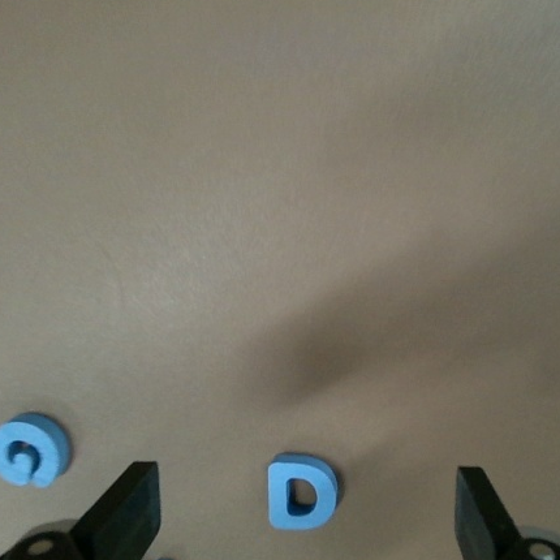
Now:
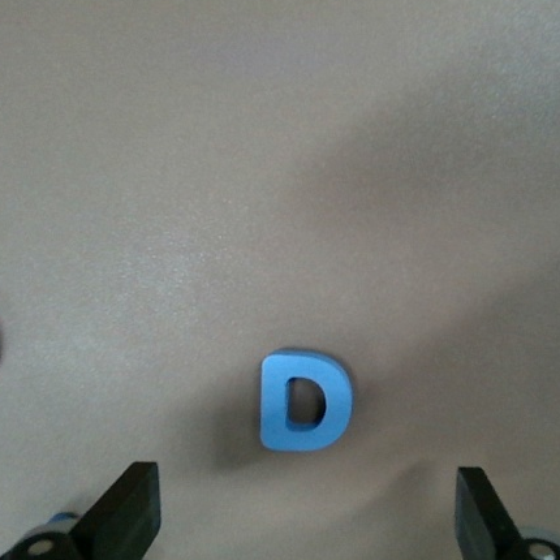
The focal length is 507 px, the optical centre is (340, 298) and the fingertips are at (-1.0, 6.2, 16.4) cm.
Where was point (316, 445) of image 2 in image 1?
[311, 526]
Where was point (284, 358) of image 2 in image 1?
[284, 465]
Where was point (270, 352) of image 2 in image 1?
[274, 456]
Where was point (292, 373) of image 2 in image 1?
[291, 475]
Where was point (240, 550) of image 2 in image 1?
out of view
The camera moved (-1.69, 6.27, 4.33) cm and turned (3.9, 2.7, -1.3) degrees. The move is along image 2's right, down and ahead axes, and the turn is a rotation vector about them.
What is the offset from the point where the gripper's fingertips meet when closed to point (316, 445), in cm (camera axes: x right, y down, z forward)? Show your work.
Same point in image 1: (311, 526)
Lens distortion: small
Corrected for the turn = (311, 526) rotated by (-3.9, -2.7, 1.3) degrees = (280, 569)
Disparity in y = 569 - 445 = 124 px
Pixels from centre = 569 - 298 = 271 px
Depth = (focal length · move down - pixels from centre · move ahead) / disparity = (507 · 6.27 - 271 · 4.33) / 124 = (3178.89 - 1173.43) / 124 = 2005.46 / 124 = 16.2 cm
Right of the camera = (x - centre x) · depth / focal length = (316 - 340) · 16.2 / 507 = -0.8 cm
Down from the camera = (y - centre y) · depth / focal length = (445 - 298) · 16.2 / 507 = 4.7 cm
Offset = (right, down, depth) - fingertips = (-0.8, 4.7, 16.2) - (-1.0, 6.2, 16.4) = (0.2, -1.5, -0.2) cm
Between the fingers? maybe
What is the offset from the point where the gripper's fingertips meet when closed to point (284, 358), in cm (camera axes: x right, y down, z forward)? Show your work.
Same point in image 1: (284, 465)
Lens distortion: small
Corrected for the turn = (284, 465) rotated by (-3.9, -2.7, 1.3) degrees = (254, 504)
Disparity in y = 504 - 358 = 146 px
Pixels from centre = 504 - 298 = 206 px
Depth = (focal length · move down - pixels from centre · move ahead) / disparity = (507 · 6.27 - 206 · 4.33) / 146 = (3178.89 - 891.98) / 146 = 2286.91 / 146 = 15.7 cm
Right of the camera = (x - centre x) · depth / focal length = (284 - 340) · 15.7 / 507 = -1.7 cm
Down from the camera = (y - centre y) · depth / focal length = (358 - 298) · 15.7 / 507 = 1.9 cm
Offset = (right, down, depth) - fingertips = (-1.7, 1.9, 15.7) - (-1.0, 6.2, 16.4) = (-0.7, -4.3, -0.7) cm
Between the fingers? no
